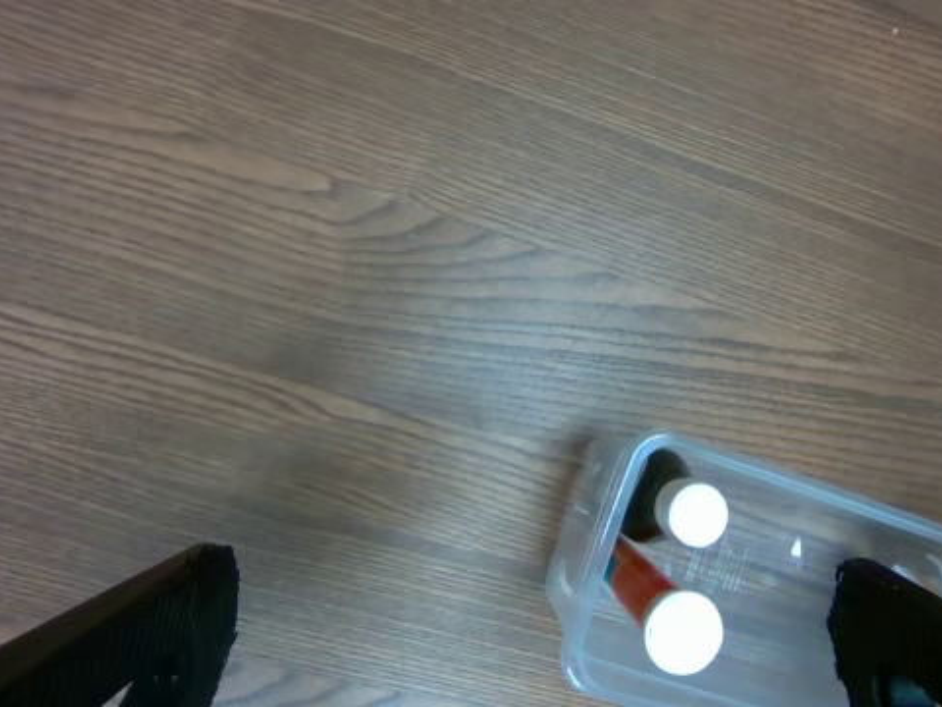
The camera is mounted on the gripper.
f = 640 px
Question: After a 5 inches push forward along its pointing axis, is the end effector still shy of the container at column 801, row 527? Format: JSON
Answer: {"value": true}

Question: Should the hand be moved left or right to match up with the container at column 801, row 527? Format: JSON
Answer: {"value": "right"}

